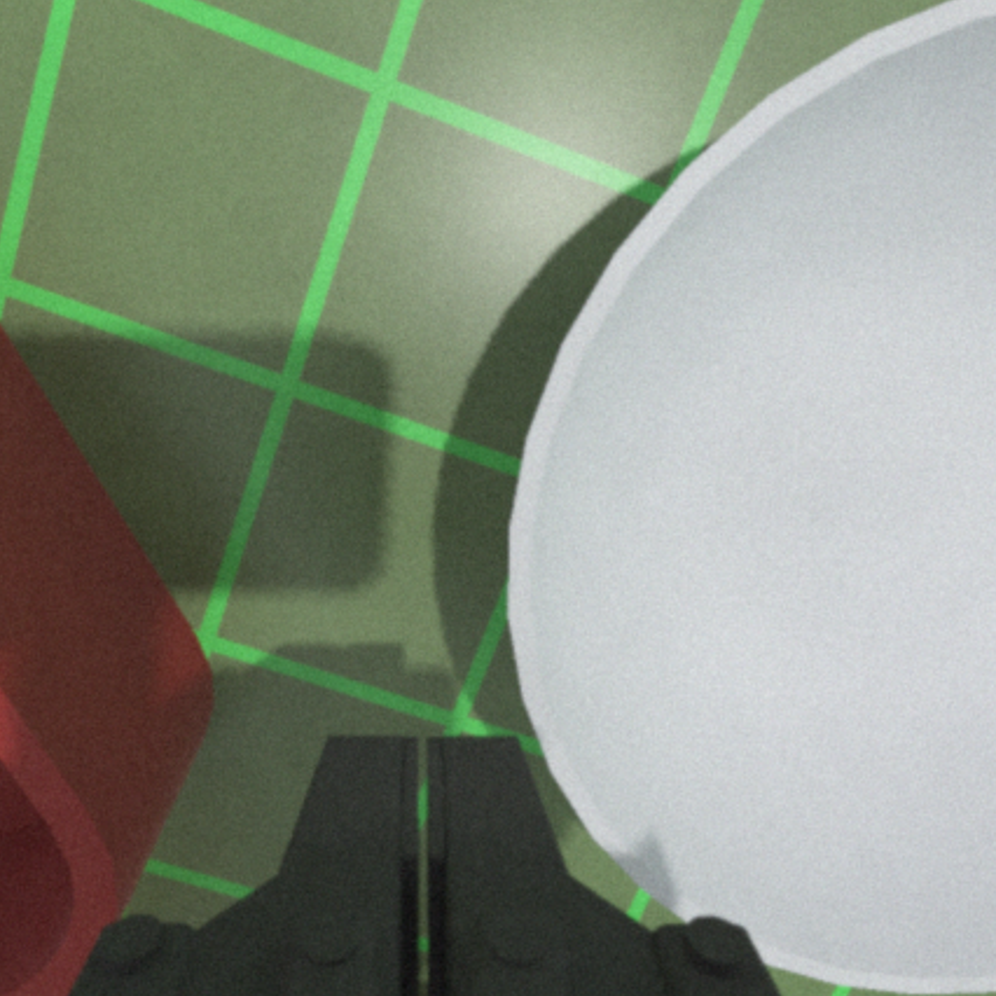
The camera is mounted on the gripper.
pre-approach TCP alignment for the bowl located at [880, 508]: right: 3 inches, up: 1 inch
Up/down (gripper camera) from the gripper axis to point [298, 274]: up
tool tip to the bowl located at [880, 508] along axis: 2 inches
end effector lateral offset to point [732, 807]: right: 2 inches
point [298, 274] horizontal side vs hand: left
